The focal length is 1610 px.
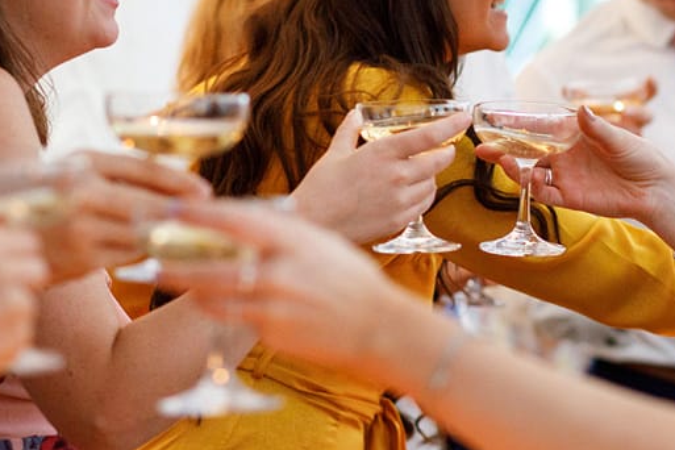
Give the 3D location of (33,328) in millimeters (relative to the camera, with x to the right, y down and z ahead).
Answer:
(-357, 121, 1955)

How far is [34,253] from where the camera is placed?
4.41 feet

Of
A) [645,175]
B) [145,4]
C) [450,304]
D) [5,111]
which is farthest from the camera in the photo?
[145,4]

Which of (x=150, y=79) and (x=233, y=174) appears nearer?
(x=233, y=174)

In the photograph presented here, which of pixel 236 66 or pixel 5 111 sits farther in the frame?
pixel 236 66

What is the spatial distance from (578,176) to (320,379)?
51 centimetres

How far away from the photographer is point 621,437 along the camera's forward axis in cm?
135

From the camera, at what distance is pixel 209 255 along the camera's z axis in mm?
1415

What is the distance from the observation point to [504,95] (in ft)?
14.2

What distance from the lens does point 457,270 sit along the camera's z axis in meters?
3.39

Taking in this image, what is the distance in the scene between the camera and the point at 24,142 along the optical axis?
199 centimetres

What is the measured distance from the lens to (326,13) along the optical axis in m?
2.70

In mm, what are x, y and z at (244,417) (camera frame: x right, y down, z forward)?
(-140, 292, 2481)

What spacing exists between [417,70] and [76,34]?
0.57 m

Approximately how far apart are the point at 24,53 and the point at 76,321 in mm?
469

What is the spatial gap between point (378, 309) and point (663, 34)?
10.9 ft

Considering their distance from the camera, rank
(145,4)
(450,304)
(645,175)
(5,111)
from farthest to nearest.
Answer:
(145,4) > (450,304) > (645,175) > (5,111)

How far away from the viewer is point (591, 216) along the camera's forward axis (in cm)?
272

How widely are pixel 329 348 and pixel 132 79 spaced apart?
12.5 feet

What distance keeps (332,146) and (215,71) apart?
0.93 metres

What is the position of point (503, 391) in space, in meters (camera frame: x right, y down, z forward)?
(0.14, 0.14, 1.38)

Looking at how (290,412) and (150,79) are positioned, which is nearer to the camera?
(290,412)

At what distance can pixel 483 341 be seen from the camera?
1.43 m
